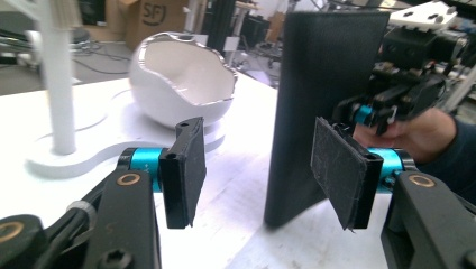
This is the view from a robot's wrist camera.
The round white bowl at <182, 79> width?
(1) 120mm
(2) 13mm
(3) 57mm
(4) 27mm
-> (1)
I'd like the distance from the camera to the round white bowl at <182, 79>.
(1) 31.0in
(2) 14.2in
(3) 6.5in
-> (2)
